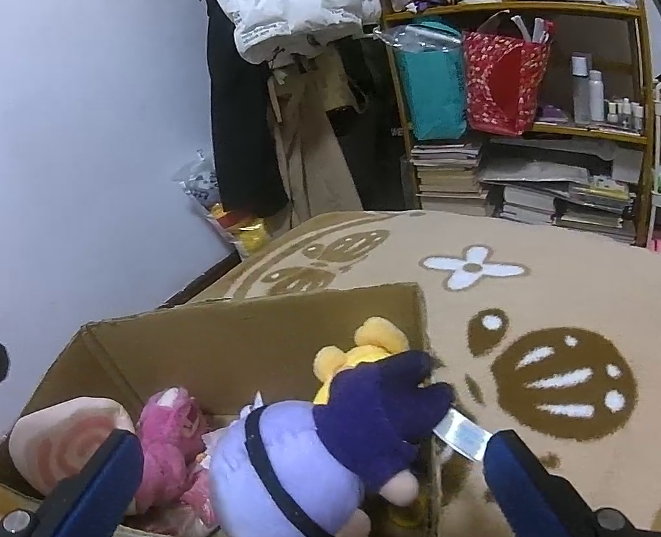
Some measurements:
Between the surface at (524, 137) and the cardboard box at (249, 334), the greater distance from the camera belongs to the surface at (524, 137).
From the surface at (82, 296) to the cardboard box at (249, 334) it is 101.8 cm.
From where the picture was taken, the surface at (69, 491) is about 6.4 cm away.
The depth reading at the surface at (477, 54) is 82.6 cm.
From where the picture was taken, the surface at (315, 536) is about 11.8 cm away.
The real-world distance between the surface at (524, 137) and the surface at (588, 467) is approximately 96.8 cm.
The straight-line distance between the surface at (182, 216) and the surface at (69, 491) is 126.7 cm.
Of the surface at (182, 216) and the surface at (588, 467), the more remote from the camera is the surface at (182, 216).
